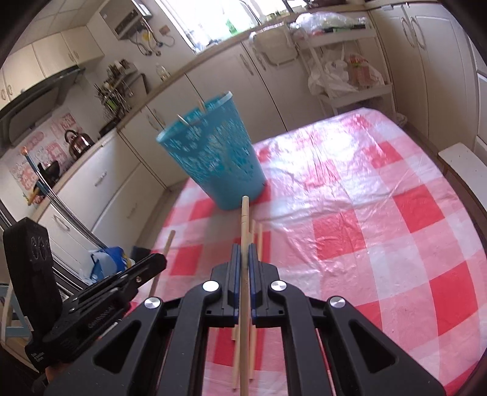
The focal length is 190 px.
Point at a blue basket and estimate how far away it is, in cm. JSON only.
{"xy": [219, 158], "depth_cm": 23.5}
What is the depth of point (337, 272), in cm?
15.9
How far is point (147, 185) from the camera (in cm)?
136.9
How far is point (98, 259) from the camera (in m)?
0.605
